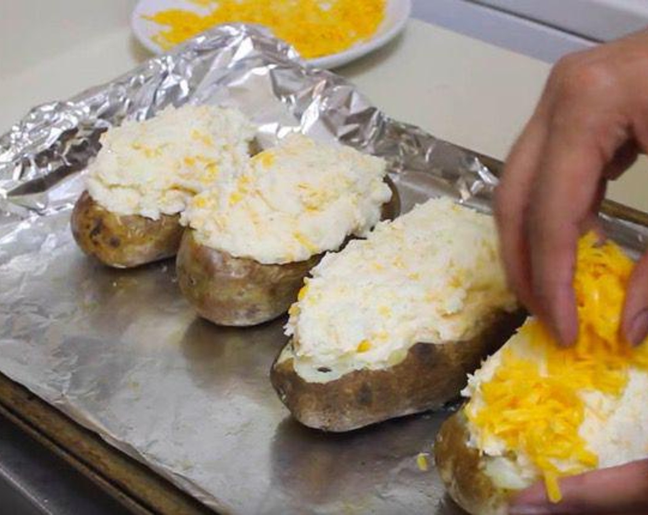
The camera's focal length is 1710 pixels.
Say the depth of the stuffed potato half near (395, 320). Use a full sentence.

The range from the camera to the stuffed potato half near (395, 320) is 72.7 centimetres.

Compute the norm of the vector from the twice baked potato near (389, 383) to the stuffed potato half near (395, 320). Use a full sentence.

Between the twice baked potato near (389, 383) and the stuffed potato half near (395, 320), the distance is 2.7 centimetres.

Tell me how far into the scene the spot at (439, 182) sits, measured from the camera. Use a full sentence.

The image puts the spot at (439, 182) at a depth of 89.0 centimetres.

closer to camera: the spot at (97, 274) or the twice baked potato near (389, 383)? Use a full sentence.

The nearer to the camera, of the spot at (97, 274) and the twice baked potato near (389, 383), is the twice baked potato near (389, 383).

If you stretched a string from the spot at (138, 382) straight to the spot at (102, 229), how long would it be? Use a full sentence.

A straight line from the spot at (138, 382) to the spot at (102, 229) would be 9.6 centimetres long.

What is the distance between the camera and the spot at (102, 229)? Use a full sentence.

Looking through the camera, the spot at (102, 229) is about 84.1 centimetres away.

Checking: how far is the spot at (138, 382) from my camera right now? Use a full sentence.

Relative to the camera, the spot at (138, 382) sits at a depth of 78.0 centimetres.

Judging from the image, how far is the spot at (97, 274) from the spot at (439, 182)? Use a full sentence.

The direct distance between the spot at (97, 274) and the spot at (439, 182) works out to 18.3 centimetres.

